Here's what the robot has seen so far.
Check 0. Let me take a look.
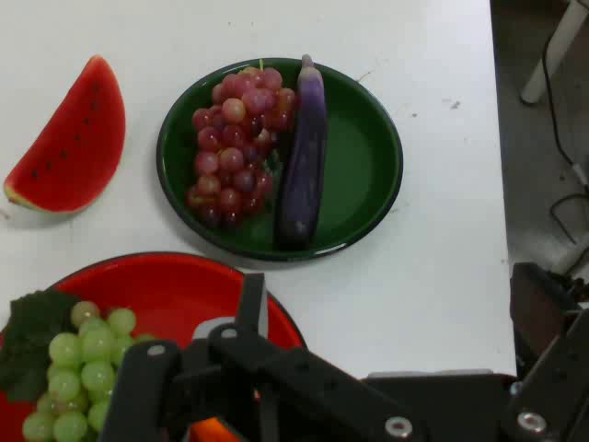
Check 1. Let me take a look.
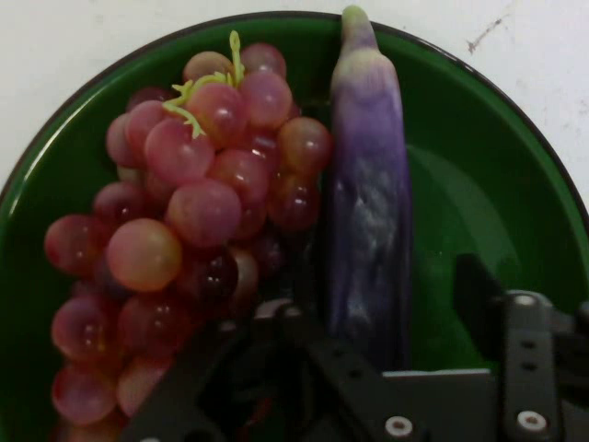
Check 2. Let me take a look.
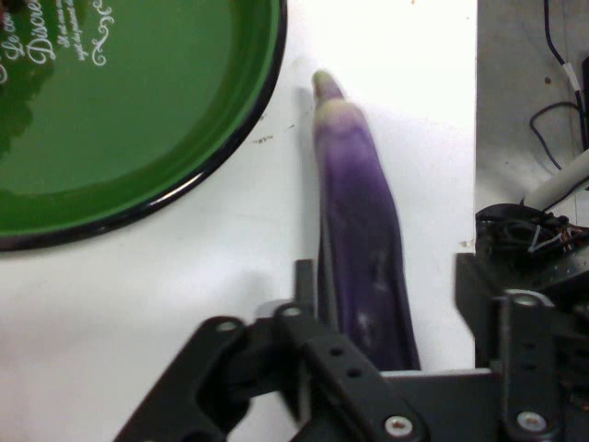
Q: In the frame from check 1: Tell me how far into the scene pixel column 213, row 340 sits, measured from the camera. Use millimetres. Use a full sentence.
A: The distance between the camera and pixel column 213, row 340 comes out to 137 millimeters.
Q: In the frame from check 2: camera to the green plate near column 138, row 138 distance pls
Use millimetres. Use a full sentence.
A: The scene depth at the green plate near column 138, row 138 is 251 millimeters.
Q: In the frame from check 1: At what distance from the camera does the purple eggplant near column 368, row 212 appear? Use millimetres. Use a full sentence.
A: In camera coordinates, the purple eggplant near column 368, row 212 has a depth of 186 millimeters.
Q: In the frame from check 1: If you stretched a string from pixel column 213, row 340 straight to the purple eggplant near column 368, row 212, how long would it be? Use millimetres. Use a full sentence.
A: The 3D distance between pixel column 213, row 340 and the purple eggplant near column 368, row 212 comes to 74 millimeters.
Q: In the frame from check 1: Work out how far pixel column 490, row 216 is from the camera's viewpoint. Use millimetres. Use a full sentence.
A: The image puts pixel column 490, row 216 at a depth of 227 millimeters.
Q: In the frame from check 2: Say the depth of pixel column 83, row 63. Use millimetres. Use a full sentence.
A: The z-distance from the camera to pixel column 83, row 63 is 260 millimeters.
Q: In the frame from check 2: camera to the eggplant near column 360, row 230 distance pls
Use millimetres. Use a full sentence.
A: Looking through the camera, the eggplant near column 360, row 230 is about 215 millimeters away.
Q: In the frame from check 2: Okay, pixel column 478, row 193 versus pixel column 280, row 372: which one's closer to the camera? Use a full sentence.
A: From the camera's viewpoint, the closer of pixel column 478, row 193 and pixel column 280, row 372 is pixel column 280, row 372.
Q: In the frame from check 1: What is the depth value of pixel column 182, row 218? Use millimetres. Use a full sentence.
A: Seen from the camera, pixel column 182, row 218 lies at a depth of 156 millimeters.
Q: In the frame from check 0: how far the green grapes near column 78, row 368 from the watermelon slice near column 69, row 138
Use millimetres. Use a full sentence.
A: Measured point to point, the green grapes near column 78, row 368 and the watermelon slice near column 69, row 138 are 184 millimeters apart.
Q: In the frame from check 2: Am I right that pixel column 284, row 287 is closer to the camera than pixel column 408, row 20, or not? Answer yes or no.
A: Yes.
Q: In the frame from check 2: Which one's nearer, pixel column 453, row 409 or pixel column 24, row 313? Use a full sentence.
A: Between pixel column 453, row 409 and pixel column 24, row 313, the lens is nearest to pixel column 453, row 409.
